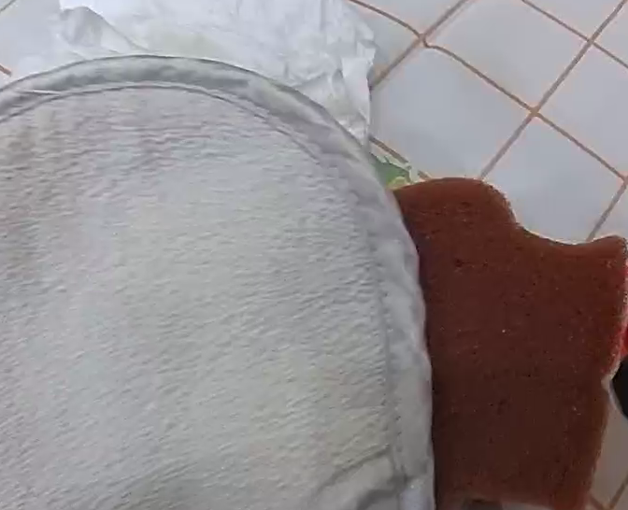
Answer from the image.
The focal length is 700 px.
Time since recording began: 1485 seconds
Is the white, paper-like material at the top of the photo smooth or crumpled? It is crumpled
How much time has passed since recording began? 1485 seconds
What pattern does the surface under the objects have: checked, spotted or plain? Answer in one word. Checked
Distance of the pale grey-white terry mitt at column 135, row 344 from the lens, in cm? 12.3
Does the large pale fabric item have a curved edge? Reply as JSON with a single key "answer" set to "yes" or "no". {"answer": "yes"}
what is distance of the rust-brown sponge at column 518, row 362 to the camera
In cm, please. 13.6
